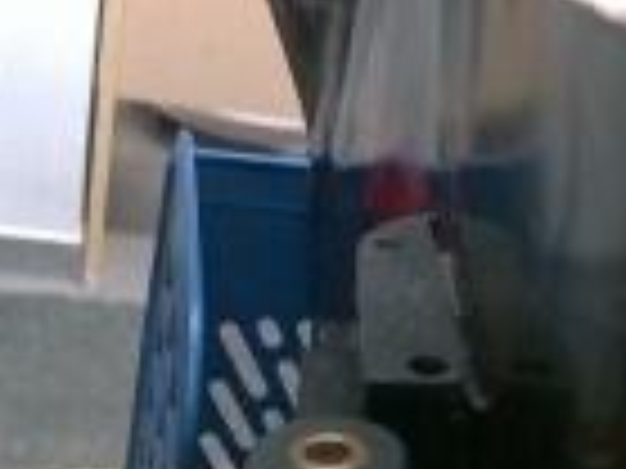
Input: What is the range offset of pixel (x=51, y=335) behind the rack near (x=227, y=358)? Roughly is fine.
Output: 1.3 meters
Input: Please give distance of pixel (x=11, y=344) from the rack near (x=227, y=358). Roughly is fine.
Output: 1.3 meters
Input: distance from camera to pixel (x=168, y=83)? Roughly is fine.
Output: 1.6 meters
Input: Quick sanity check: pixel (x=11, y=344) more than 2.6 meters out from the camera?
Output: No
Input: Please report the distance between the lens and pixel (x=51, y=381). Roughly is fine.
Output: 1.5 meters
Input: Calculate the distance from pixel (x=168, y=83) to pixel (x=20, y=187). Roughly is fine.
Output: 0.3 meters
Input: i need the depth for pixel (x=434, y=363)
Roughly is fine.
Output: 0.1 meters
